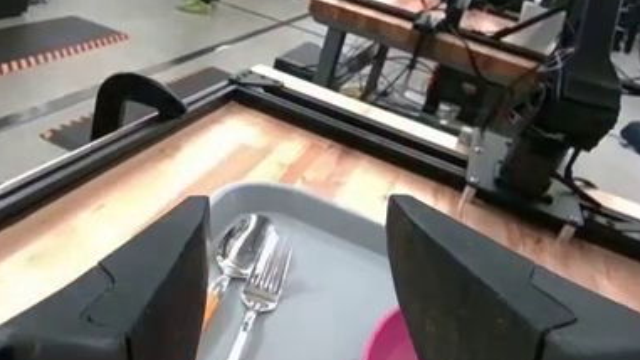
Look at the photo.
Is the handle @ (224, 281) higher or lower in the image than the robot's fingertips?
Lower.
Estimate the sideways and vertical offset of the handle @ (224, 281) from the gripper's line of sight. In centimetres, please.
Left 3.3 cm and down 17.5 cm.
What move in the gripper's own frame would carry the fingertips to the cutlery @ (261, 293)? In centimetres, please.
Left 0.7 cm, down 18.2 cm and forward 21.9 cm.
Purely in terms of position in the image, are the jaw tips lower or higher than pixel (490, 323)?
Higher.
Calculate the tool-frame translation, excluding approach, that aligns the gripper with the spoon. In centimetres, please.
Left 2.1 cm and down 16.6 cm.
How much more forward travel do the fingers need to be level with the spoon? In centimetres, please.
26.4 cm.
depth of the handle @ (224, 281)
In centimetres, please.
38.0 cm.
